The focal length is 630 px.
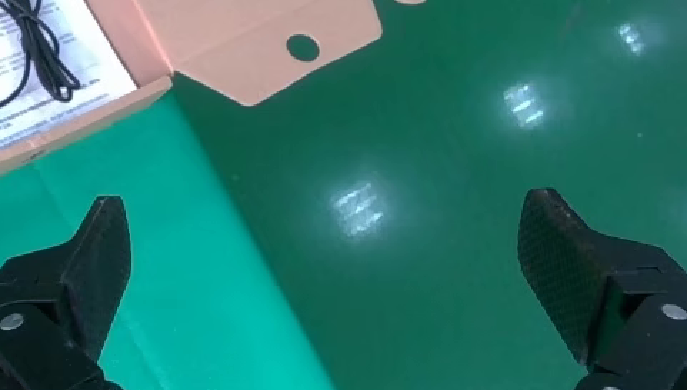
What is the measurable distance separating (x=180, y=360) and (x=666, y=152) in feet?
1.857

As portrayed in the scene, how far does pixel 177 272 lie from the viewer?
406mm

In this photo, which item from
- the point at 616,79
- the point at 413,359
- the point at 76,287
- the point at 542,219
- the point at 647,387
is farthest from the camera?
the point at 616,79

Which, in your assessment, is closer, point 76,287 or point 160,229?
point 76,287

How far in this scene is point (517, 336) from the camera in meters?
0.560

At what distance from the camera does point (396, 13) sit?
53.9 centimetres

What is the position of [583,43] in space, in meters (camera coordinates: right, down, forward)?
(0.243, -0.155, 0.657)

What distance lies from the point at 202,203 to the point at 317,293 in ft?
0.357

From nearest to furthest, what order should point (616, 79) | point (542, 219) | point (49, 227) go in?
1. point (542, 219)
2. point (49, 227)
3. point (616, 79)

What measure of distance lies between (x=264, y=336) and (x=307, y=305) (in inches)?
1.62

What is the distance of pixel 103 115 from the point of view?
36.4 cm

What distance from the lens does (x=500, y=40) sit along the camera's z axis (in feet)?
1.950

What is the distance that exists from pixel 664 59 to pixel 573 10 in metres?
0.151

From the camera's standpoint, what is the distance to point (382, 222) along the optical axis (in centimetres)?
50.4

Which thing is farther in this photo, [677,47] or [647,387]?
[677,47]

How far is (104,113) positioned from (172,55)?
0.055 m

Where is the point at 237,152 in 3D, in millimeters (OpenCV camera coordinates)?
(-78, -31, 448)

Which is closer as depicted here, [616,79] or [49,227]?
[49,227]

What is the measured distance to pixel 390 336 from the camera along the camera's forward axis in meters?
0.488

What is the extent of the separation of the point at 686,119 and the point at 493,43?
0.288 m

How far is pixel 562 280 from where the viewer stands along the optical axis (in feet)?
0.444

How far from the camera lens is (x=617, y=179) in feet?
2.138

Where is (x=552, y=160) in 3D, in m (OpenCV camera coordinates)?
(0.195, -0.033, 0.611)
